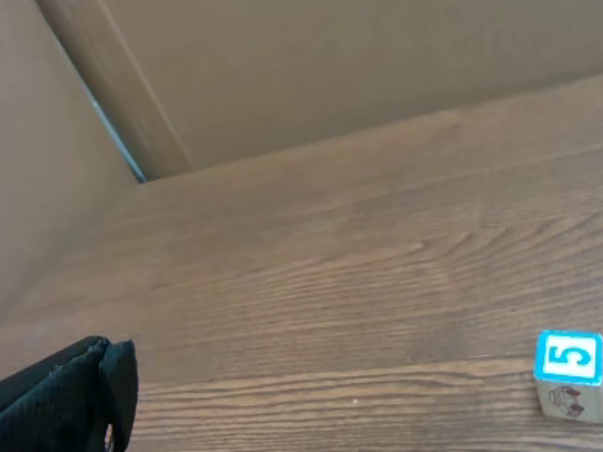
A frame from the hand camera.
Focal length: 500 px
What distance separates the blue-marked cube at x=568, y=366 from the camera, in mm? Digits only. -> 237
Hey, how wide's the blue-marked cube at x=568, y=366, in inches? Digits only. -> 1.2
